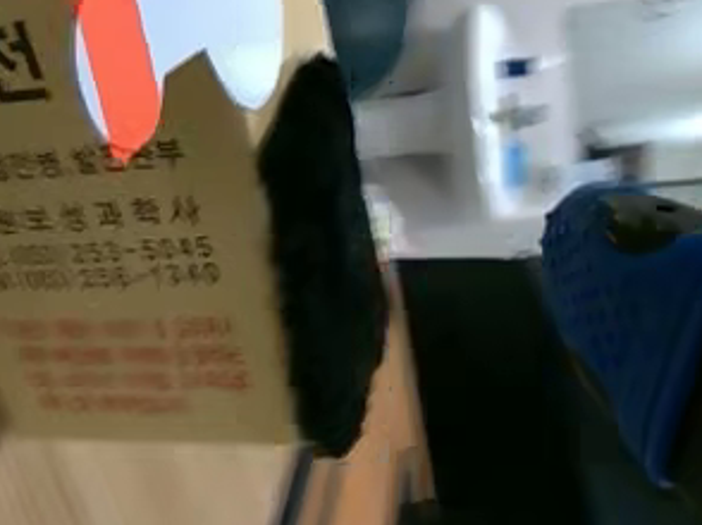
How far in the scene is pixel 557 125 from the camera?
278.9cm

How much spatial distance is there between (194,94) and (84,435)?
5.15 inches

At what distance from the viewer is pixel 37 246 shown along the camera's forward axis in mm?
245

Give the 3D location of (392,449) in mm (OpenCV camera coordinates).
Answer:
(37, 177, 916)

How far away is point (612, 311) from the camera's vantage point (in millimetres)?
105

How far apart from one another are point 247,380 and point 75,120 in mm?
87

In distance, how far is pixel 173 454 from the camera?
423 millimetres

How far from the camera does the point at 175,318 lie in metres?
0.251

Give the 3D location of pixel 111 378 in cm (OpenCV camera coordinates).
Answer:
(-7.0, 3.4, 27.0)

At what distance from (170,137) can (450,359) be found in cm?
106.6

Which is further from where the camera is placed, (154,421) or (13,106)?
(154,421)

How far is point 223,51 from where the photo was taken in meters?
0.200

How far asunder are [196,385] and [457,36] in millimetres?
2381

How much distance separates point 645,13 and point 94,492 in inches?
106.91

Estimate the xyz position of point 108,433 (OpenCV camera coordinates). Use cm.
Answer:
(-7.5, 5.2, 28.5)

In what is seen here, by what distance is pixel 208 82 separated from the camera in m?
0.206

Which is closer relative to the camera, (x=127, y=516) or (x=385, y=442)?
(x=127, y=516)

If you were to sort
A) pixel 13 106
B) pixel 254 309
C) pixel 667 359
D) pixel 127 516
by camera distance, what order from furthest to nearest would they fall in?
pixel 127 516
pixel 254 309
pixel 13 106
pixel 667 359

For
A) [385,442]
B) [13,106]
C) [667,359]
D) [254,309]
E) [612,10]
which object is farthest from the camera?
[612,10]

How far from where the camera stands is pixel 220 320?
0.248 metres

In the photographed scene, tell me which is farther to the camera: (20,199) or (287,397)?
(287,397)

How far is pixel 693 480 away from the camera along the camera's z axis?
0.321 feet

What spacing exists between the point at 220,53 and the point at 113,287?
81 millimetres
